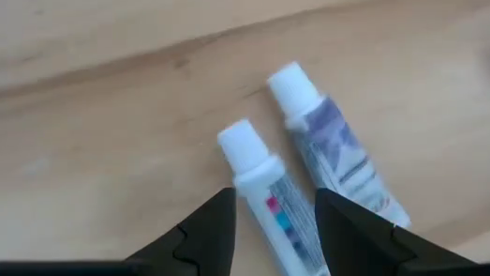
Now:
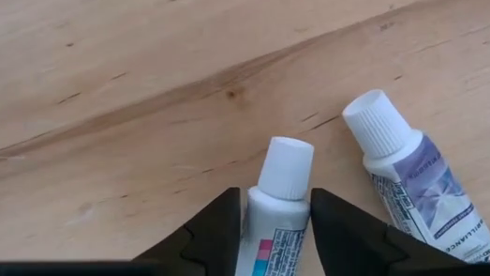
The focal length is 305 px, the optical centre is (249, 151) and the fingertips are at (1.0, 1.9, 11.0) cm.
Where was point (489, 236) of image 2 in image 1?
[382, 185]
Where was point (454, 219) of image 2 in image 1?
[355, 168]
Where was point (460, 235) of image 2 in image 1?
[360, 182]
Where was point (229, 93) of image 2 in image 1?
[176, 63]
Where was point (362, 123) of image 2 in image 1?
[281, 88]
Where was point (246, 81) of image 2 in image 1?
[192, 54]
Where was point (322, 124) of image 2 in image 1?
[251, 94]
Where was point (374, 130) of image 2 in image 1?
[290, 94]
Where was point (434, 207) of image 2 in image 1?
[337, 155]
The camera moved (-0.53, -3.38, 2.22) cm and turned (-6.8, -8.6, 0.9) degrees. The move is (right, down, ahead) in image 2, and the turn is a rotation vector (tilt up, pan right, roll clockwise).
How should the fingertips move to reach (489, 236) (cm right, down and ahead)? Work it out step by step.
In image 1: (382, 185)
Lens distortion: small
Corrected for the turn = (382, 185) rotated by (6.8, 8.6, -0.9) degrees = (440, 147)
Shift in y = 147 - 236 = -89 px
Pixels from centre = 147 - 151 = -4 px
Depth = (focal length * move down - pixels from centre * move ahead) / shift = (305 * (-3.38) - (-4) * 2.22) / (-89) = (-1030.9 - (-8.88)) / (-89) = -1022.02 / (-89) = 11.5 cm
Right of the camera ~ 9.2 cm
Down from the camera ~ 3.2 cm
From the fingertips = (right, down, depth) - fingertips = (9.2, 3.2, 11.5) - (1.0, 1.9, 11.0) = (8.2, 1.3, 0.5) cm
Would the fingertips close on that exact spot? no
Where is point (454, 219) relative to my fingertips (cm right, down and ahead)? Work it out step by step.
In image 1: (355, 168)
Lens distortion: small
Corrected for the turn = (355, 168) rotated by (6.8, 8.6, -0.9) degrees = (410, 129)
Shift in y = 129 - 219 = -90 px
Pixels from centre = 129 - 151 = -22 px
Depth = (focal length * move down - pixels from centre * move ahead) / shift = (305 * (-3.38) - (-22) * 2.22) / (-90) = (-1030.9 - (-48.84)) / (-90) = -982.06 / (-90) = 10.9 cm
Right of the camera = (x - centre x) * depth / focal length = (454 - 249) * 10.9 / 305 = 7.3 cm
Down from the camera = (y - centre y) * depth / focal length = (219 - 151) * 10.9 / 305 = 2.4 cm
From the fingertips = (right, down, depth) - fingertips = (7.3, 2.4, 10.9) - (1.0, 1.9, 11.0) = (6.3, 0.5, -0.1) cm
Would the fingertips close on that exact spot? no
